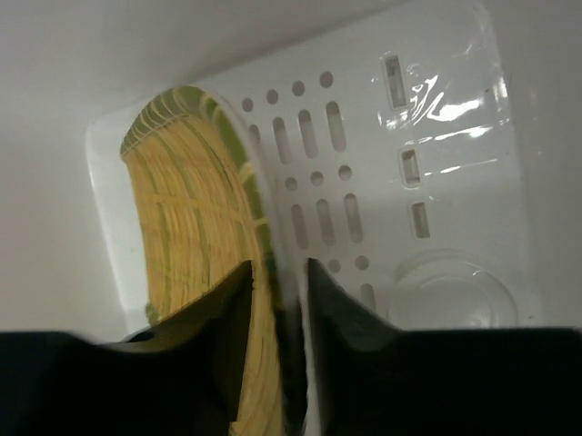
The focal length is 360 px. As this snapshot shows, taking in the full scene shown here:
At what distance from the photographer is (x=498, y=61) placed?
0.609ft

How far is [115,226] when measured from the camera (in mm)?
299

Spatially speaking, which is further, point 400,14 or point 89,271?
point 89,271

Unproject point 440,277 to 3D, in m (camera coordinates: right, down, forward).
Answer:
(0.087, 0.033, 0.210)

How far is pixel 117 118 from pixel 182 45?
105 millimetres

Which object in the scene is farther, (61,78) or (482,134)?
(61,78)

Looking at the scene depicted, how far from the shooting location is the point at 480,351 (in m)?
0.032

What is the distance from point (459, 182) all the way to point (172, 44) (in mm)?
183

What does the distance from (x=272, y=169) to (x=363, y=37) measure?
0.319ft

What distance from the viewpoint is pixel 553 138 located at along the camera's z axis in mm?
181

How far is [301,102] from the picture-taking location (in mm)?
228

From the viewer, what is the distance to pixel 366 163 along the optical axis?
0.218 meters

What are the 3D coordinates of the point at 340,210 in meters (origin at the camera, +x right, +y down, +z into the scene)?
(0.030, -0.007, 0.227)

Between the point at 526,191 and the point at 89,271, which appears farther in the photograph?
the point at 89,271

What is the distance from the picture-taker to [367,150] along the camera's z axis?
0.216m

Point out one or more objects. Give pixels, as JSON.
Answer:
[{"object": "plate", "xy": [191, 209]}]

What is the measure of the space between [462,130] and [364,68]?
0.067 metres

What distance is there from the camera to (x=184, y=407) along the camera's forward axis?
2.36 inches
